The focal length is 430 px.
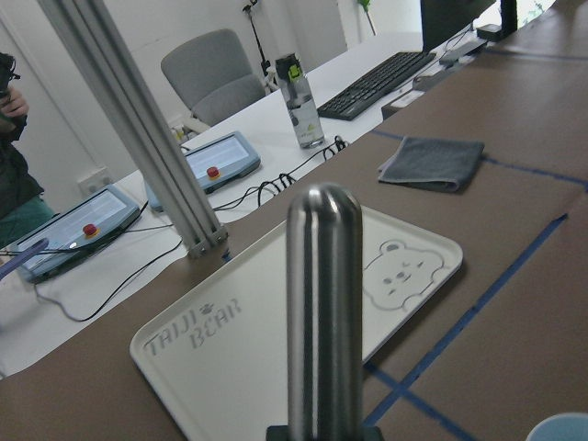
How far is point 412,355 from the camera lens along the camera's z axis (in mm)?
438

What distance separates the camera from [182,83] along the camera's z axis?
1.916m

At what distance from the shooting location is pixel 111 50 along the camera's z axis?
0.511m

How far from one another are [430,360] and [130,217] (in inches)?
28.87

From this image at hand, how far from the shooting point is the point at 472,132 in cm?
73.3

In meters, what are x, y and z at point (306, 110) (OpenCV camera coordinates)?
(0.029, -0.269, 1.025)

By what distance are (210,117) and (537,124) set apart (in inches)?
61.23

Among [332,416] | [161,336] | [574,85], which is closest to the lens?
[332,416]

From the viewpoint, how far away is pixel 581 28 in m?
0.957

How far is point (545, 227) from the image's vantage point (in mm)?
520

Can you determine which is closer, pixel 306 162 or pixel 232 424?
pixel 232 424

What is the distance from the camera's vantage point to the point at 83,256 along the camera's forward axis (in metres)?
0.900

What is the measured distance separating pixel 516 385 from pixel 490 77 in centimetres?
70.0

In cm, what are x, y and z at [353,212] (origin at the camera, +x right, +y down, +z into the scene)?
(1.4, -0.2, 9.9)

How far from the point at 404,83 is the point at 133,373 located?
1.061m

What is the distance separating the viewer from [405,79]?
125.1 cm

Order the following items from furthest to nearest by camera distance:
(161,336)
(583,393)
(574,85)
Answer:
1. (574,85)
2. (161,336)
3. (583,393)

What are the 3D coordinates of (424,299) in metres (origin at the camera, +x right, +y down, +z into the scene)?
(0.146, 0.085, 0.477)

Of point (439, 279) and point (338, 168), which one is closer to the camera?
point (439, 279)

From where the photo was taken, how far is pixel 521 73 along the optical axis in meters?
0.855

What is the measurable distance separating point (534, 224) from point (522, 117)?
0.285 m

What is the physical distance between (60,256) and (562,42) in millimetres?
1170

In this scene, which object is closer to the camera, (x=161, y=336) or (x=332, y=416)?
(x=332, y=416)
